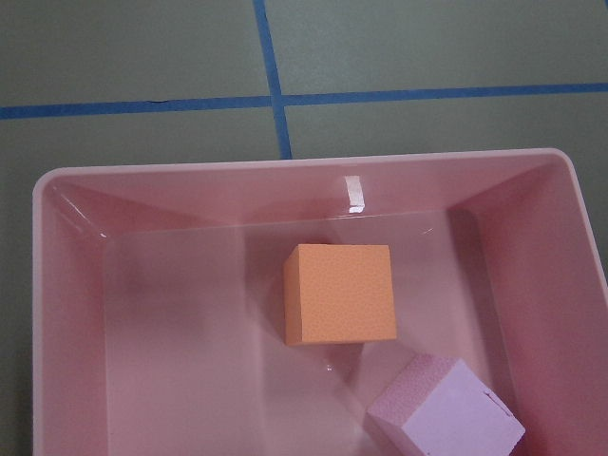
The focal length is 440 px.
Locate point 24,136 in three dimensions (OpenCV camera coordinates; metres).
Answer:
(-0.210, -0.070, 0.329)

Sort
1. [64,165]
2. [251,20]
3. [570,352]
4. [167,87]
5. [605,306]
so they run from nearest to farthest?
[605,306], [570,352], [64,165], [167,87], [251,20]

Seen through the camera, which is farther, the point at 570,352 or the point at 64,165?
the point at 64,165

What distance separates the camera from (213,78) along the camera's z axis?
37.0cm

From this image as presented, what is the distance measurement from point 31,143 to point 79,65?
0.075m

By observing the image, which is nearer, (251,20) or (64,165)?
(64,165)

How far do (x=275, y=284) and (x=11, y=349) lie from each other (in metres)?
0.183

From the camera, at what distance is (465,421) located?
27.5cm

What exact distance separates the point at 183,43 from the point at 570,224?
33.0 centimetres

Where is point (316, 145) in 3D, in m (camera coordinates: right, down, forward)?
(0.011, -0.071, 0.374)

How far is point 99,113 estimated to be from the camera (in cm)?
34.5

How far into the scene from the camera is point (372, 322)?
28.1 cm

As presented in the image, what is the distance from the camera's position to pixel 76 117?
34.0 cm

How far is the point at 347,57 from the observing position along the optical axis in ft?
1.314

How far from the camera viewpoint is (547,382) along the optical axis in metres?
0.320

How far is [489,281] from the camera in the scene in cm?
36.9

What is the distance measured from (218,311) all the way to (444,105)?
273 millimetres

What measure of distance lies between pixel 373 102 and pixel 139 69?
0.201 metres

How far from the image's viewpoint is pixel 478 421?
0.905 feet

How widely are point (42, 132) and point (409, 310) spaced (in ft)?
1.029

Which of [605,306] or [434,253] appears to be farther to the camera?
[434,253]

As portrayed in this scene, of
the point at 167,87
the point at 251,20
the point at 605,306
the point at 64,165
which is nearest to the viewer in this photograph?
the point at 605,306

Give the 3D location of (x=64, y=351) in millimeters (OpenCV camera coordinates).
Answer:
(-130, 66, 239)
